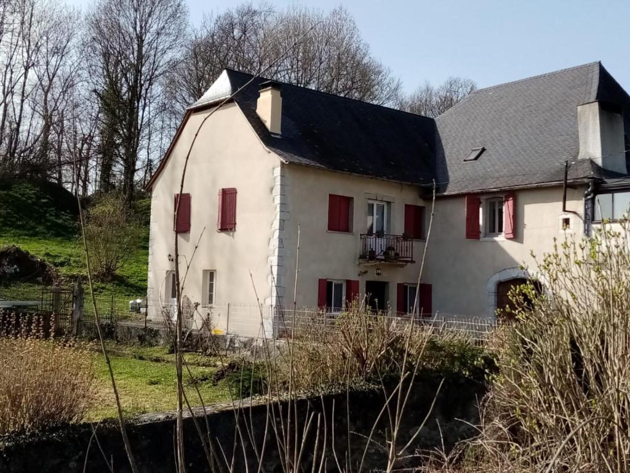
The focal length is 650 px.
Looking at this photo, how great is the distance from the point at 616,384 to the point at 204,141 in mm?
16246

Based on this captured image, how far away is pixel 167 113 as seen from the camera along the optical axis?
35.6 metres

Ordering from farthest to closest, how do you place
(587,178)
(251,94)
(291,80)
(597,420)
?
(291,80), (251,94), (587,178), (597,420)

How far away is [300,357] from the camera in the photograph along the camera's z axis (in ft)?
25.8

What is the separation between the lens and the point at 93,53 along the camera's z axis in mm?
30734

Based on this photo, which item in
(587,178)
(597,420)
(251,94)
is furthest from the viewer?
(251,94)

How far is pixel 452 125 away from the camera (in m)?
22.6

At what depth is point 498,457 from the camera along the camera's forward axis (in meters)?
5.54

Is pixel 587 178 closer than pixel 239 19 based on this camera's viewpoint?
Yes

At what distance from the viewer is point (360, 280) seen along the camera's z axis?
59.7 feet

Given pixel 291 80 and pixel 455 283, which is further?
pixel 291 80

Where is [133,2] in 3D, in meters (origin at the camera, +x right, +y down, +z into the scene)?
(-9.28, -11.99, 33.53)

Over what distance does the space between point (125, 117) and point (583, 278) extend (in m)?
30.5

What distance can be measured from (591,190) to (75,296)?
13.1 metres

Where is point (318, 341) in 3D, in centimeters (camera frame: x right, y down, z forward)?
(4, 132, 823)

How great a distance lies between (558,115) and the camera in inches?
760

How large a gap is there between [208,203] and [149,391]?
9.42 meters

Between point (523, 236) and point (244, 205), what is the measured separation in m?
7.51

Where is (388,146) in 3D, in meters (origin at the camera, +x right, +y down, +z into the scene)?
(2.31, -2.83, 20.53)

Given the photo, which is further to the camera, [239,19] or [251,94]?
[239,19]

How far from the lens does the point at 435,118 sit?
24.0 m

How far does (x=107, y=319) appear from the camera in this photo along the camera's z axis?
1752 cm

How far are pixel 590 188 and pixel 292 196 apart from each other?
24.2 feet
